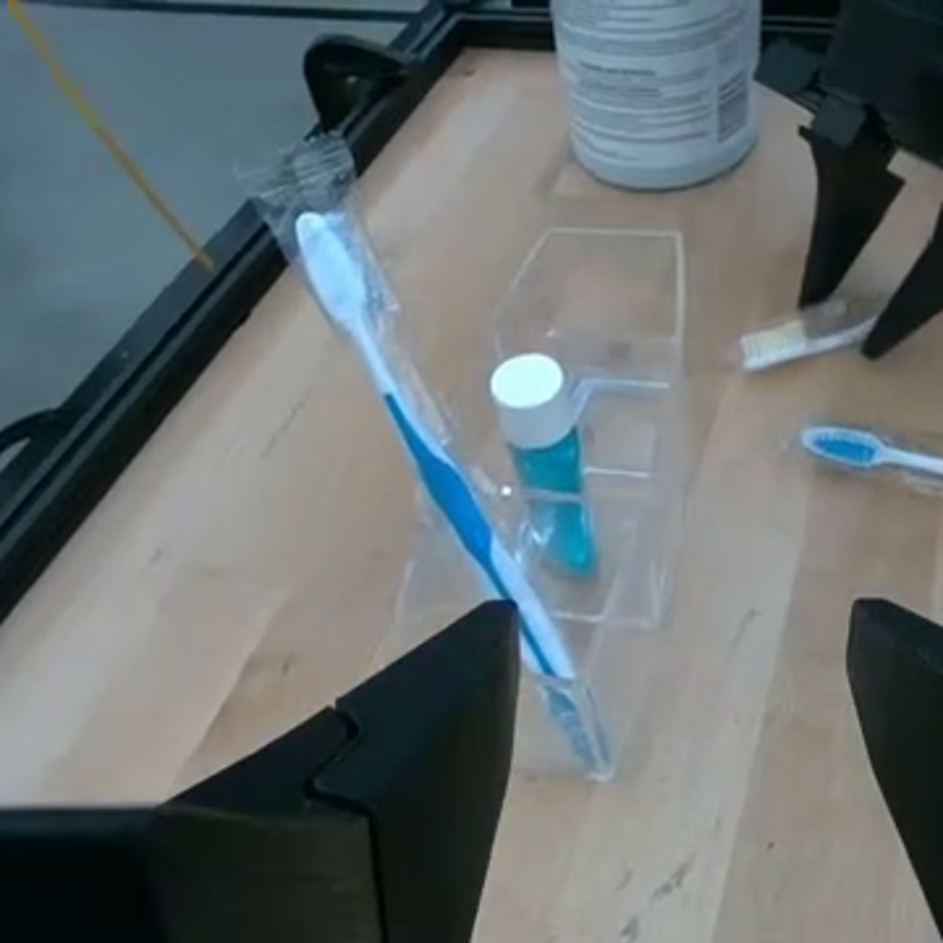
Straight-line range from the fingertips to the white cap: 156mm.
